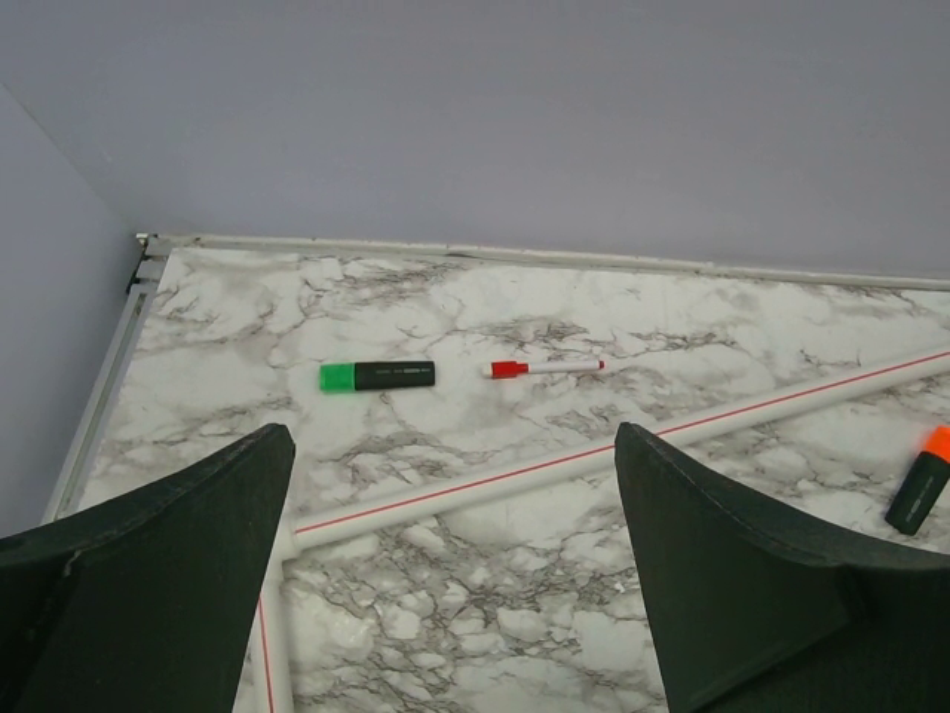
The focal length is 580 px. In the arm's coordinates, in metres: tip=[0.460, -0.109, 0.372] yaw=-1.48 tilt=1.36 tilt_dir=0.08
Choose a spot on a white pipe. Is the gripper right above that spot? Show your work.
White pipe: pixel (351, 520)
Where the gripper would land: (467, 594)
Error right in the image ≈ -0.093 m
Error up in the image ≈ 0.054 m
Image right, in the arm's axes = (cos(yaw), sin(yaw)) = (cos(-1.48), sin(-1.48)) = (0.091, -0.996)
Image up, in the arm's axes = (-sin(yaw), cos(yaw)) = (0.996, 0.091)
Move = error right × image right + error up × image up = -0.093 × (0.091, -0.996) + 0.054 × (0.996, 0.091) = (0.045, 0.098) m
New position = tip + move = (0.460, -0.109) + (0.045, 0.098) = (0.505, -0.011) m
Length of the move = √(0.045² + 0.098²) = 0.108 m
Lined up (within 0.02 m)? 0.108 ≥ 0.02, so no
